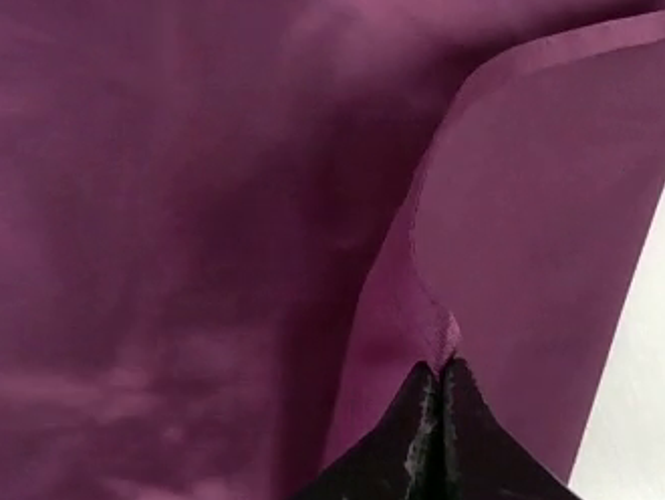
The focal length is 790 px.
- What's the camera-distance offset of point column 581, row 365 beyond point column 454, row 416 in cm? Answer in JSON.
- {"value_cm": 14}
- Tell me the distance from the viewpoint to point column 512, row 458. Answer in cm. Answer in JSON.
- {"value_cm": 10}
- How distant is point column 335, row 426 from point column 581, row 365 in cm? Answer in JSON.
- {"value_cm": 9}
- Depth reading at point column 478, row 228 in cm? Answer in JSON.
- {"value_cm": 24}
- I need to know if point column 391, row 5 is closer than 41 centimeters to the camera. Answer in JSON.
- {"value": true}
